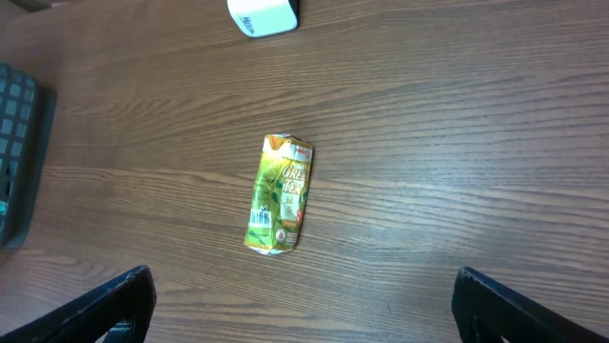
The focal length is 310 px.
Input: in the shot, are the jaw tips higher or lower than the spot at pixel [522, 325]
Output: higher
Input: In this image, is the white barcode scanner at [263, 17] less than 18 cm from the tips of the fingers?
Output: no
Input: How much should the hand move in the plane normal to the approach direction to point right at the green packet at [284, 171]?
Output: 2.2 cm to the left / 7.8 cm down
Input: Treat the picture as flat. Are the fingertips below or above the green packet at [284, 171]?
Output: below
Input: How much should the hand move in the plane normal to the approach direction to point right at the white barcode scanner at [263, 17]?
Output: 5.6 cm to the left / 8.6 cm up
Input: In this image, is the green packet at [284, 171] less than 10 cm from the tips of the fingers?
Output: no
